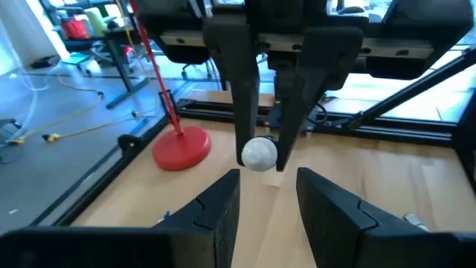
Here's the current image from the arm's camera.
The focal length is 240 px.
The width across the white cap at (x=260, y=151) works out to 1.8 cm.
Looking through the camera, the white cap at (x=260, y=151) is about 11.9 cm away.
